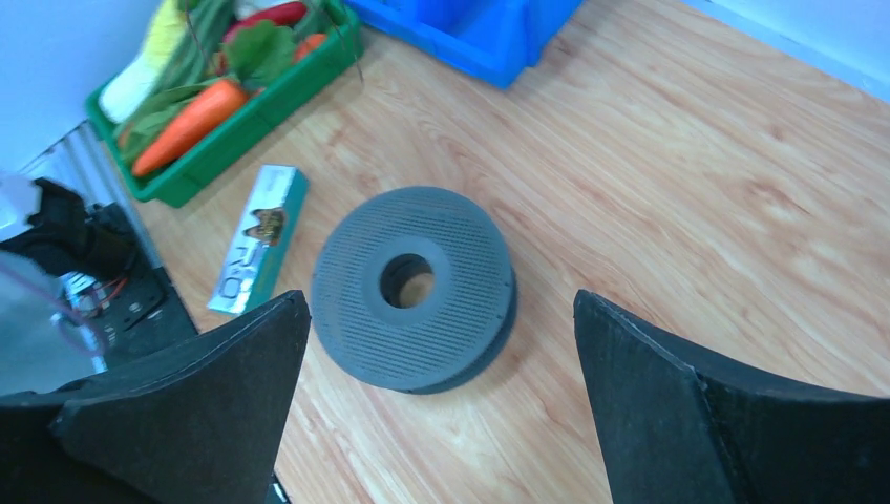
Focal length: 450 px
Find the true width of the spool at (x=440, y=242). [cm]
Somewhere near 20.1 centimetres.
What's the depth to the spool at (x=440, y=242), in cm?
That's 43.3 centimetres.
